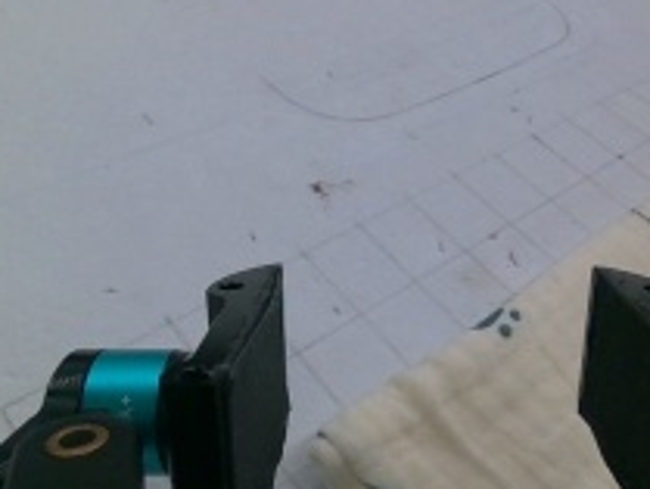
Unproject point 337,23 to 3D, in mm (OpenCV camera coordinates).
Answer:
(5, -84, 262)

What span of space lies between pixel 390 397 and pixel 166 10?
0.176 meters

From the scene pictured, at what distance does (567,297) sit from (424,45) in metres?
0.130

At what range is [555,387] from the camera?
0.504ft

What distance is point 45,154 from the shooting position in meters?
0.196

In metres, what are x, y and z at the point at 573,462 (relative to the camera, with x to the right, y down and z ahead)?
(0.056, 0.049, 0.146)

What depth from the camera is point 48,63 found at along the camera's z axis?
0.223 metres

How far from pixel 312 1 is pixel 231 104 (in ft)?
0.244

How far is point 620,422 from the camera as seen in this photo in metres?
0.090

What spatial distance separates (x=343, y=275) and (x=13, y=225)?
8.4 cm

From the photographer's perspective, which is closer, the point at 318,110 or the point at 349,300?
the point at 349,300

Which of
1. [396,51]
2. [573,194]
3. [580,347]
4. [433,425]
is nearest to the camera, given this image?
[433,425]

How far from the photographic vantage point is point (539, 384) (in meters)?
0.153

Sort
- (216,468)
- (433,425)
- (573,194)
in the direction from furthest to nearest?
(573,194), (433,425), (216,468)

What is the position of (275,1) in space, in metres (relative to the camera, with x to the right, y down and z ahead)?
(-0.018, -0.093, 0.267)

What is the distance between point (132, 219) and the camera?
183 mm

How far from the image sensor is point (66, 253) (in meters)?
0.172

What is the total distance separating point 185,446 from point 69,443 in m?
0.012

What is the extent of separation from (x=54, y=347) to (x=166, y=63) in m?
0.113

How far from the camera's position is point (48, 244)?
6.84 inches

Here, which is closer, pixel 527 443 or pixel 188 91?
pixel 527 443

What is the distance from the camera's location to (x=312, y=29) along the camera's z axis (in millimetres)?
257

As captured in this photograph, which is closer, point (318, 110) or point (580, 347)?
point (580, 347)
